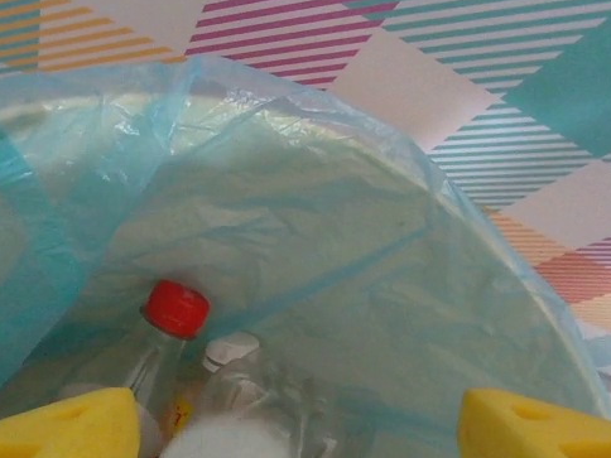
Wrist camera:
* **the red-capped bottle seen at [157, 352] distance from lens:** 9.8 inches
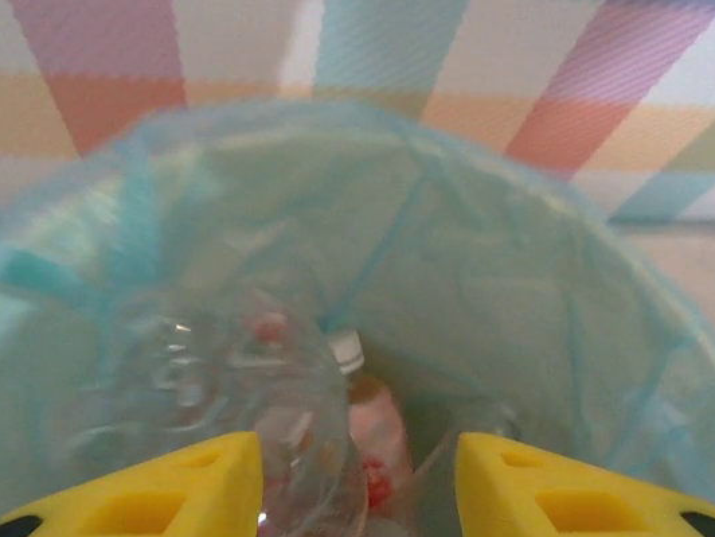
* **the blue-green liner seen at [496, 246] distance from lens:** 8.4 inches
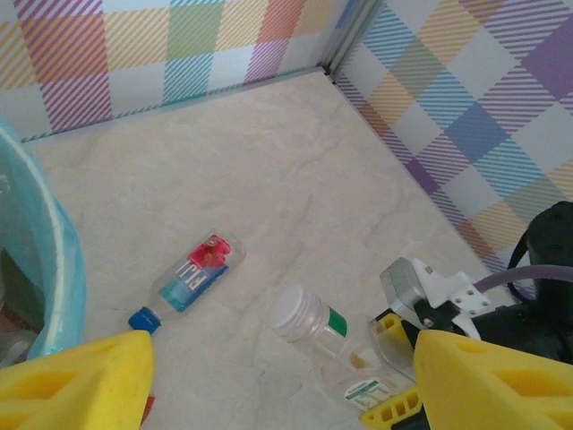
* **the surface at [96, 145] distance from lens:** 20.3 inches
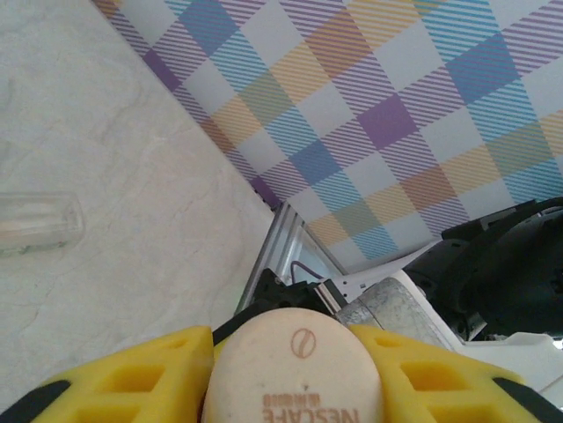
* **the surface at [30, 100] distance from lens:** 17.7 inches
